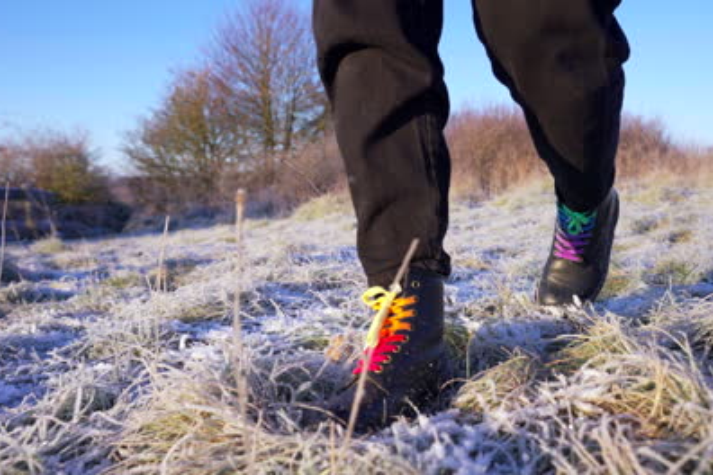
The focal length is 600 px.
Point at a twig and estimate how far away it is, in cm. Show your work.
Location: (238, 304)
Edges: (238, 189), (240, 416)
Apparent size = √((240 − 238)² + (416 − 189)²) = 227 px
Actual size ≈ 26.4 cm
Depth = focal length × actual size ÷ apparent size = 600 × 26.4 ÷ 227 = 69.8 cm
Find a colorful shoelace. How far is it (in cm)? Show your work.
Location: (386, 326)
Edges: (371, 371), (397, 288)
Apparent size = √((397 − 371)² + (371 − 288)²) = 87 px
Actual size ≈ 12.1 cm
Depth = focal length × actual size ÷ apparent size = 600 × 12.1 ÷ 87 = 83.4 cm
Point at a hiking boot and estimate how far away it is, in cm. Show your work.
Location: (397, 357)
Edges: (357, 430), (438, 276)
Apparent size = √((438 − 357)² + (430 − 276)²) = 174 px
Actual size ≈ 24.4 cm
Depth = focal length × actual size ÷ apparent size = 600 × 24.4 ÷ 174 = 84.1 cm
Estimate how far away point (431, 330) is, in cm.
85.0
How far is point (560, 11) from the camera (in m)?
0.82
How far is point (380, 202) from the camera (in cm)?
86.4
